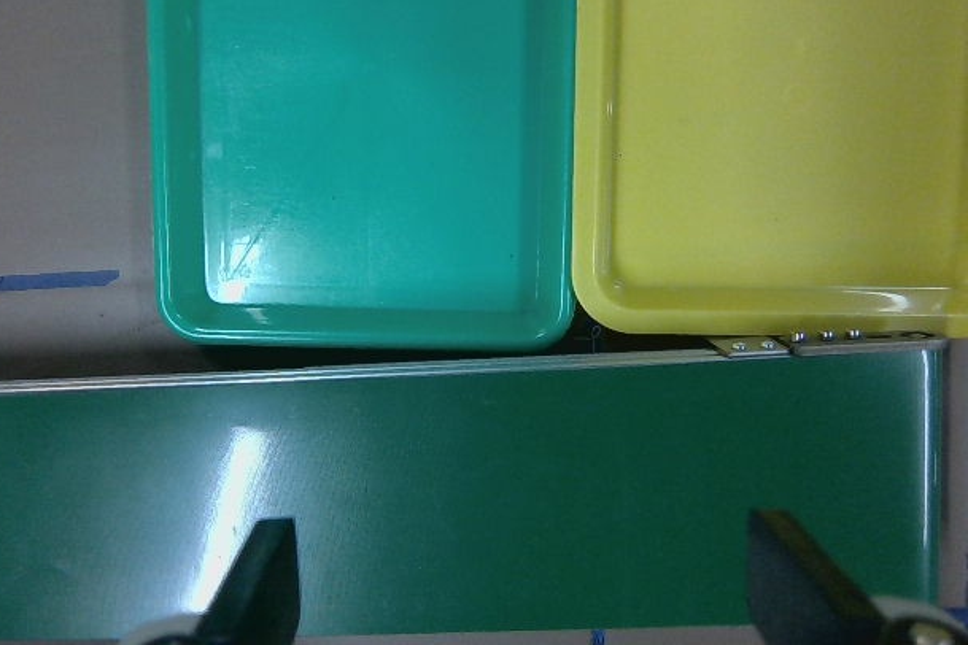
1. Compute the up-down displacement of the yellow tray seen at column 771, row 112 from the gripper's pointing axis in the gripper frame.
up by 116 millimetres
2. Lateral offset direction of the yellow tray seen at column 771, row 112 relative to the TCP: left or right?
right
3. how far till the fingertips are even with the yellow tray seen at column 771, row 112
293 millimetres
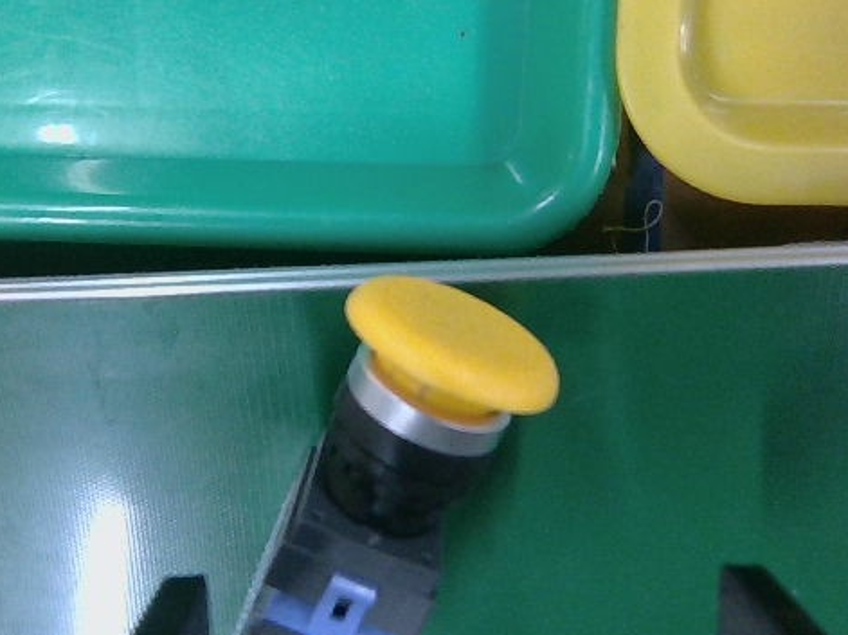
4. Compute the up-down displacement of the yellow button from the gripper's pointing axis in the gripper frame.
up by 49 millimetres
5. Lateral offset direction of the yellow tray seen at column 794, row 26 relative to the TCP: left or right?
right
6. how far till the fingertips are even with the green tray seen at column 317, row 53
77 millimetres
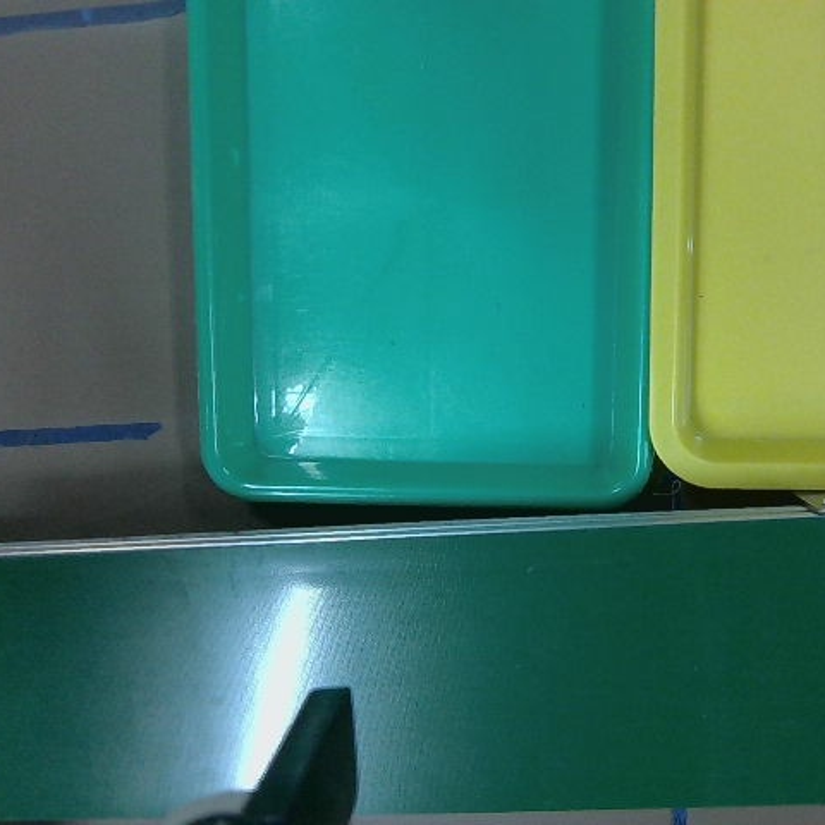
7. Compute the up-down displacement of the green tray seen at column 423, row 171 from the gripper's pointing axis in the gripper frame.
up by 160 millimetres
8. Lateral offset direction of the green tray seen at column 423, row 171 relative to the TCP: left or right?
left
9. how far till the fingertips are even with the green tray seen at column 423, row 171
308 millimetres
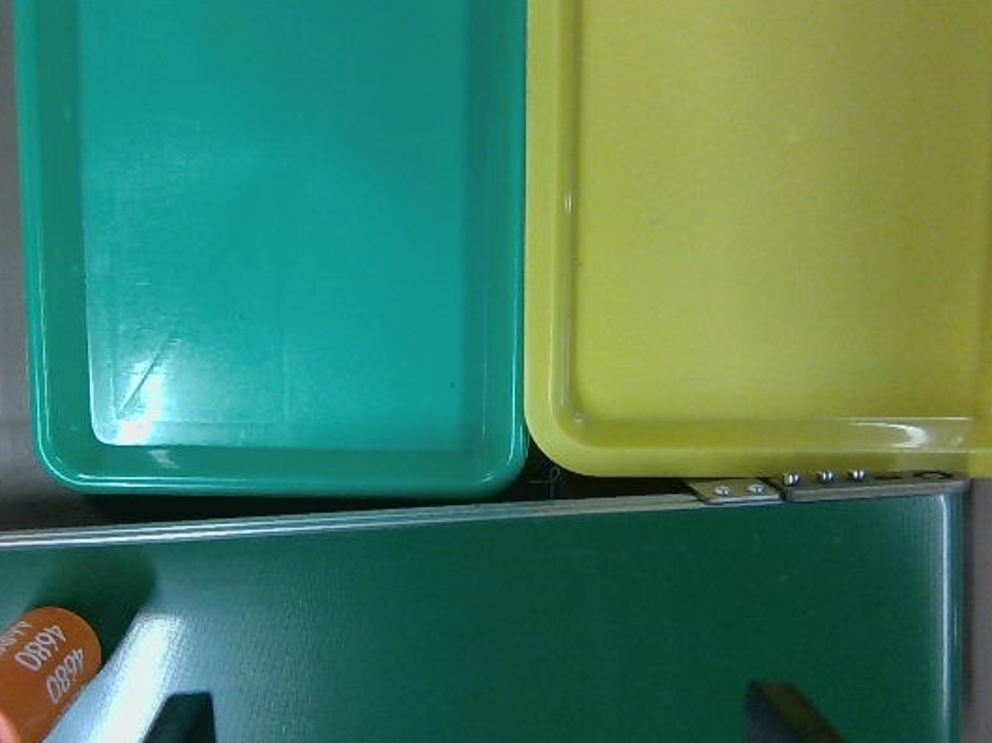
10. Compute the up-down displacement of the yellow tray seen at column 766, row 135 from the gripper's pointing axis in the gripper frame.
up by 154 millimetres
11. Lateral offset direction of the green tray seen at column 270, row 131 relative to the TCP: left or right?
left
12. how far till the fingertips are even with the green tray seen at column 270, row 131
302 millimetres
